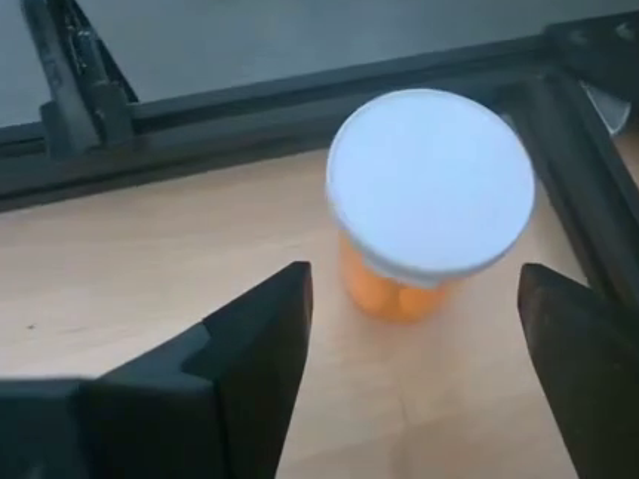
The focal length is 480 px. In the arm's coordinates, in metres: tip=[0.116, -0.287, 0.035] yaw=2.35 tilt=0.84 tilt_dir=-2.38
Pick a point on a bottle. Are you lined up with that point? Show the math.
Bottle: at (430, 181)
Going straight down, the gripper lands at: (418, 292)
Offset right in the picture ≈ 0.002 m
Offset up in the picture ≈ 0.021 m
Picture right, in the arm's axes = (cos(yaw), sin(yaw)) = (cos(2.35), sin(2.35)) = (-0.703, 0.711)
Picture up, in the arm's axes = (-sin(yaw), cos(yaw)) = (-0.711, -0.703)
Move = offset right · picture right + offset up · picture up = 0.002 · (-0.703, 0.711) + 0.021 · (-0.711, -0.703) = (-0.016, -0.013) m
New position = tip + move = (0.116, -0.287) + (-0.016, -0.013) = (0.100, -0.300) m
Distance to move = √((-0.016)² + (-0.013)²) = 0.021 m
Lined up (within 0.02 m)? 0.021 ≥ 0.02, so no
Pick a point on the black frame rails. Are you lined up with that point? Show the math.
Black frame rails: at (611, 227)
Going straight down, the gripper lands at: (418, 292)
Offset right in the picture ≈ 0.068 m
Offset up in the picture ≈ 0.033 m
Picture right, in the arm's axes = (cos(yaw), sin(yaw)) = (cos(2.35), sin(2.35)) = (-0.703, 0.711)
Picture up, in the arm's axes = (-sin(yaw), cos(yaw)) = (-0.711, -0.703)
Move = offset right · picture right + offset up · picture up = 0.068 · (-0.703, 0.711) + 0.033 · (-0.711, -0.703) = (-0.071, 0.025) m
New position = tip + move = (0.116, -0.287) + (-0.071, 0.025) = (0.045, -0.262) m
Distance to move = √((-0.071)² + 0.025²) = 0.075 m
Lined up (within 0.02 m)? 0.075 ≥ 0.02, so no
